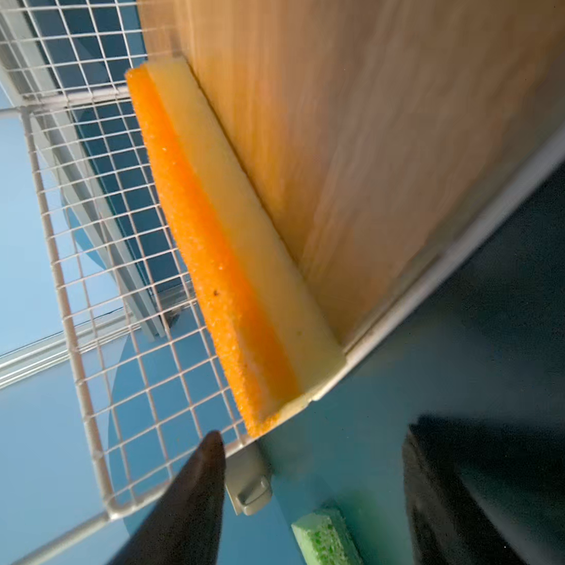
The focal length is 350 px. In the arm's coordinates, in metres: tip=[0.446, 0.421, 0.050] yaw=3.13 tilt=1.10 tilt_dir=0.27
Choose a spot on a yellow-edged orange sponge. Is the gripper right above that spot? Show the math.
Yellow-edged orange sponge: at (279, 349)
Where the gripper would land: (384, 398)
Gap right in the picture ~ -0.011 m
Gap up in the picture ~ 0.030 m
Picture right, in the arm's axes = (cos(yaw), sin(yaw)) = (cos(3.13), sin(3.13)) = (-1.000, 0.012)
Picture up, in the arm's axes = (-sin(yaw), cos(yaw)) = (-0.012, -1.000)
Move = gap right * picture right + gap up * picture up = -0.011 * (-1.000, 0.012) + 0.030 * (-0.012, -1.000) = (0.011, -0.030) m
Goal = tip + move = (0.446, 0.421) + (0.011, -0.030) = (0.457, 0.391) m
Distance to move = sqrt(0.011**2 + (-0.030)**2) = 0.032 m
Lined up (within 0.02 m)? 0.032 >= 0.02, so no
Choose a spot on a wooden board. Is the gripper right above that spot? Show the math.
Wooden board: at (388, 84)
Where the gripper would land: (384, 398)
Gap right in the picture ~ -0.004 m
Gap up in the picture ~ 0.085 m
Picture right, in the arm's axes = (cos(yaw), sin(yaw)) = (cos(3.13), sin(3.13)) = (-1.000, 0.012)
Picture up, in the arm's axes = (-sin(yaw), cos(yaw)) = (-0.012, -1.000)
Move = gap right * picture right + gap up * picture up = -0.004 * (-1.000, 0.012) + 0.085 * (-0.012, -1.000) = (0.003, -0.085) m
Goal = tip + move = (0.446, 0.421) + (0.003, -0.085) = (0.449, 0.336) m
Distance to move = sqrt(0.003**2 + (-0.085)**2) = 0.085 m
Lined up (within 0.02 m)? 0.085 >= 0.02, so no
